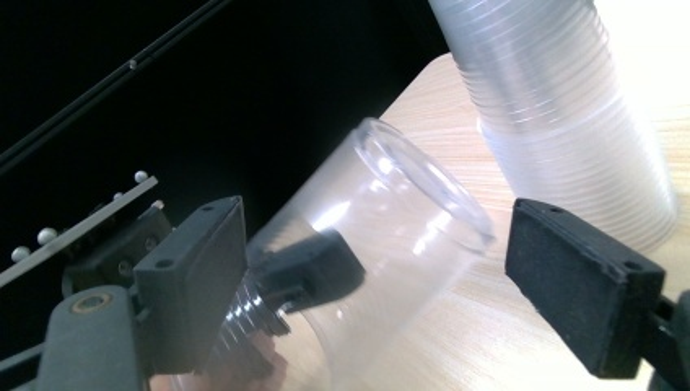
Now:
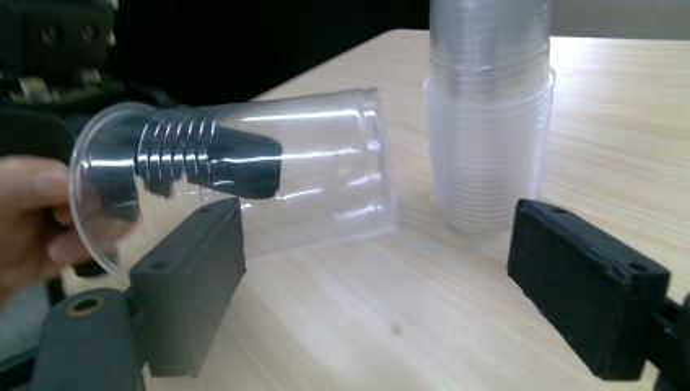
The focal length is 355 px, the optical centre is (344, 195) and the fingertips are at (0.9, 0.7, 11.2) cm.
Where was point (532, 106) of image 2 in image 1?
[615, 112]
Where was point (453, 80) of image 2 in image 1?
[508, 115]
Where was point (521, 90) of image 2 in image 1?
[592, 99]
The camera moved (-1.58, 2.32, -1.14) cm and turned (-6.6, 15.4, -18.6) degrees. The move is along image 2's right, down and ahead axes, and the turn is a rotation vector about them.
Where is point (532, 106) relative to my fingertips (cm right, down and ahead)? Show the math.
Same point in image 1: (615, 112)
Lens distortion: small
Corrected for the turn = (615, 112) rotated by (6.6, -15.4, 18.6) degrees = (508, 150)
Parallax in y = 150 - 106 = 44 px
Pixels from centre = 150 - 195 = -45 px
Depth = (focal length × move down - pixels from centre × move ahead) / parallax = (355 × 2.32 - (-45) × (-1.14)) / 44 = (823.6 - 51.3) / 44 = 772.3 / 44 = 17.6 cm
Right of the camera = (x - centre x) × depth / focal length = (532 - 344) × 17.6 / 355 = 9.3 cm
Down from the camera = (y - centre y) × depth / focal length = (106 - 195) × 17.6 / 355 = -4.4 cm
From the fingertips = (right, down, depth) - fingertips = (9.3, -4.4, 17.6) - (0.9, 0.7, 11.2) = (8.4, -5.1, 6.4) cm
Between the fingers? no
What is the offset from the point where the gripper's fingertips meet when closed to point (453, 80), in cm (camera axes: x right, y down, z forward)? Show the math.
Same point in image 1: (508, 115)
Lens distortion: small
Corrected for the turn = (508, 115) rotated by (6.6, -15.4, 18.6) degrees = (428, 119)
Parallax in y = 119 - 80 = 39 px
Pixels from centre = 119 - 195 = -76 px
Depth = (focal length × move down - pixels from centre × move ahead) / parallax = (355 × 2.32 - (-76) × (-1.14)) / 39 = (823.6 - 86.64) / 39 = 736.96 / 39 = 18.9 cm
Right of the camera = (x - centre x) × depth / focal length = (453 - 344) × 18.9 / 355 = 5.8 cm
Down from the camera = (y - centre y) × depth / focal length = (80 - 195) × 18.9 / 355 = -6.1 cm
From the fingertips = (right, down, depth) - fingertips = (5.8, -6.1, 18.9) - (0.9, 0.7, 11.2) = (4.9, -6.8, 7.7) cm
Between the fingers? no
